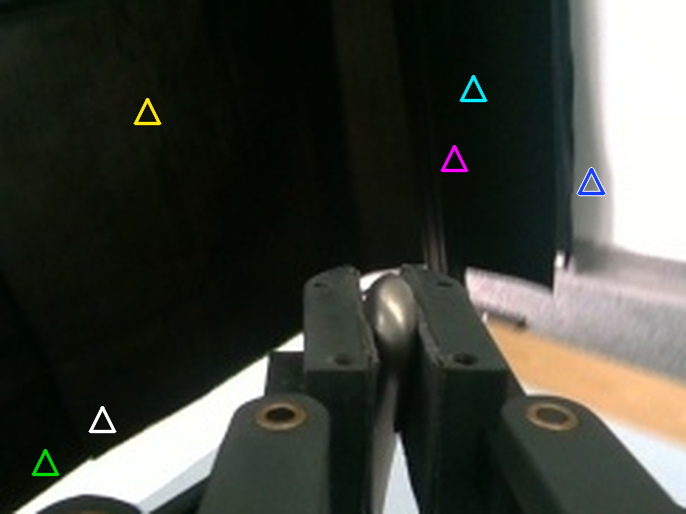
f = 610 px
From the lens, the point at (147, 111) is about 1.25 m away.
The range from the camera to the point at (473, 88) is 1.48 m.
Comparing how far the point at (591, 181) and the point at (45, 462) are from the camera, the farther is the point at (591, 181).
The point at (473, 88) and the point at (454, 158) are 0.19 m apart.
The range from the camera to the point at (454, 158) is 1.60 m.
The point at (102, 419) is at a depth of 1.31 m.
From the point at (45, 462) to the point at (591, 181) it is 1.72 m.
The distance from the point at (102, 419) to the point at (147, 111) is 0.67 m.
